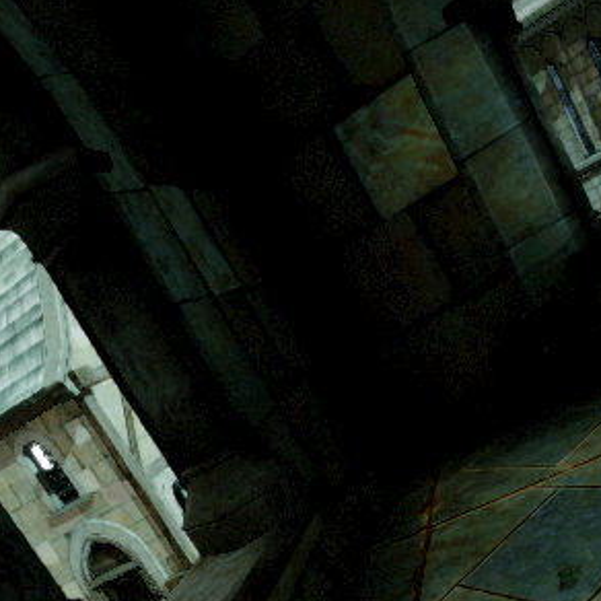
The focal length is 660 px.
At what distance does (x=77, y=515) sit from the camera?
54.8ft

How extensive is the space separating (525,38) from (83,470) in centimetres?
1509

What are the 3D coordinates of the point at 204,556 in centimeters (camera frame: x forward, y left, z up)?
(194, 30, -80)

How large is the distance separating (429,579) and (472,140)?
5.54 feet

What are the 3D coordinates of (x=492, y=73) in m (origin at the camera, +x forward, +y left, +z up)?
(2.66, -0.73, 0.81)

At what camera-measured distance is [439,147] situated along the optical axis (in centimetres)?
275

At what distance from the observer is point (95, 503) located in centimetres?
1648

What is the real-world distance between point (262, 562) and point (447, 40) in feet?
6.72

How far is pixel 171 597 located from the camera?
172cm

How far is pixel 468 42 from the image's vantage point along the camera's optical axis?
2674mm

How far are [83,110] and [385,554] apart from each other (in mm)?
1718

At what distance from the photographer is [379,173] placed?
9.24 feet

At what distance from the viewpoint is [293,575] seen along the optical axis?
1.74 metres

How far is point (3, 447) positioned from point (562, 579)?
704 inches

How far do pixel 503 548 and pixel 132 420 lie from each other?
54.0ft

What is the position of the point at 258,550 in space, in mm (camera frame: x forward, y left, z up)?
(1711, 115, -693)

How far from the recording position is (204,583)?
1.68 meters

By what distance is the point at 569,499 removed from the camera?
1857 millimetres
